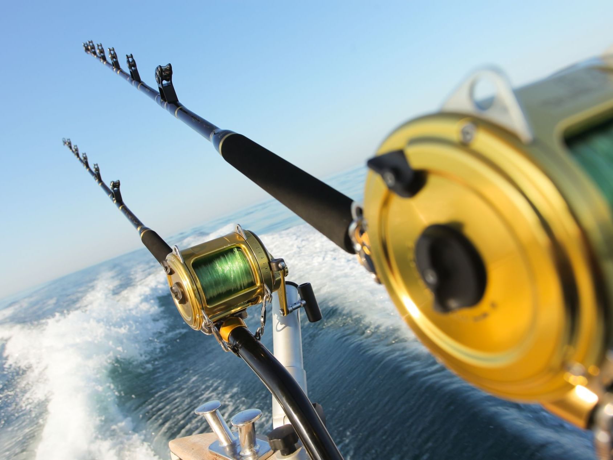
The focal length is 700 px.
how wide is the white metal post @ (x=287, y=346), more than 10 centimetres?
(a) No (b) Yes
Answer: (a)
I want to know how far the fishing rod @ (x=248, y=156) is from the camera.
(a) 100.2 centimetres (b) 66.4 centimetres
Answer: (a)
